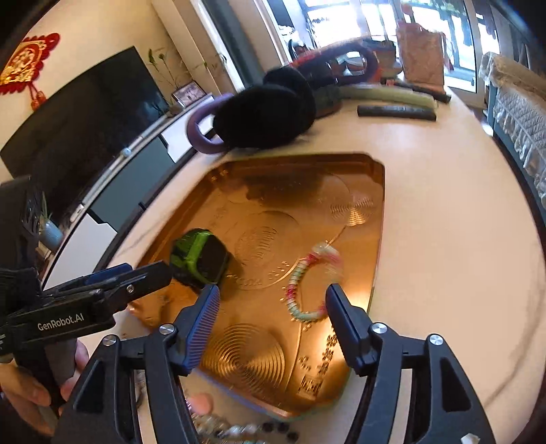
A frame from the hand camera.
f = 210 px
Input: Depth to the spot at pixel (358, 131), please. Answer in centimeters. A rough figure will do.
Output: 28
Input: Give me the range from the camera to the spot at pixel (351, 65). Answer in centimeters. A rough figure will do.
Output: 45
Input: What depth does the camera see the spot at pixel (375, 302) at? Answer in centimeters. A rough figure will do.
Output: 13
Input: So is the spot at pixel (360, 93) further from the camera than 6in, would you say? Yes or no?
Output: yes
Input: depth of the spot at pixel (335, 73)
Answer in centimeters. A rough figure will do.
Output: 35
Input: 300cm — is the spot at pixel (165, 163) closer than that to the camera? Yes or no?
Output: yes
